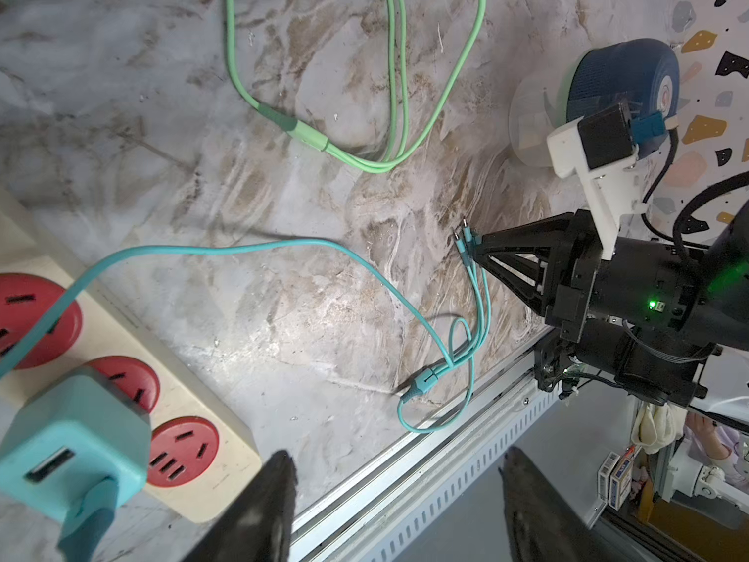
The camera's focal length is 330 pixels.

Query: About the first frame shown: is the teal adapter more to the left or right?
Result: Left.
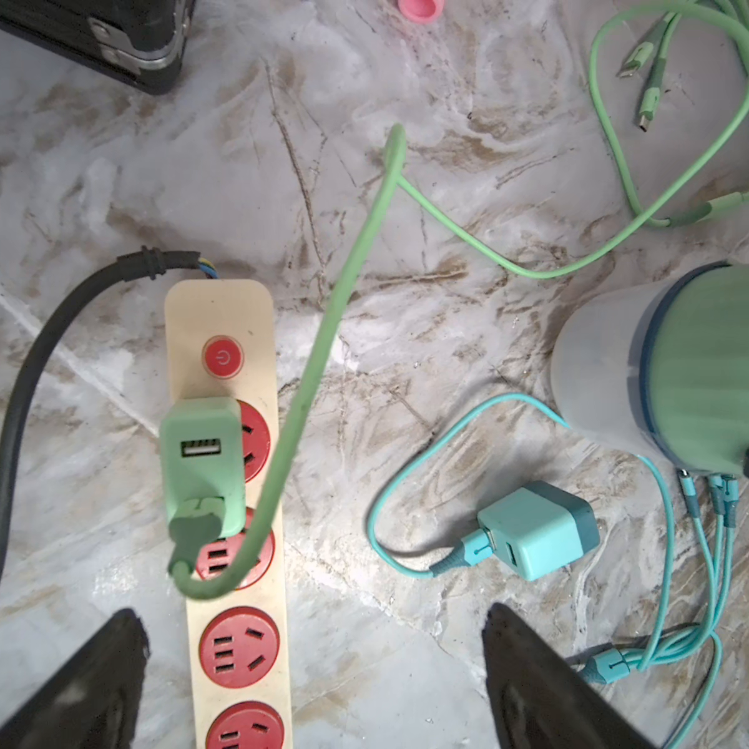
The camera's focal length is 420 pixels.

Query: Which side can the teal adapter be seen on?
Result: Right.
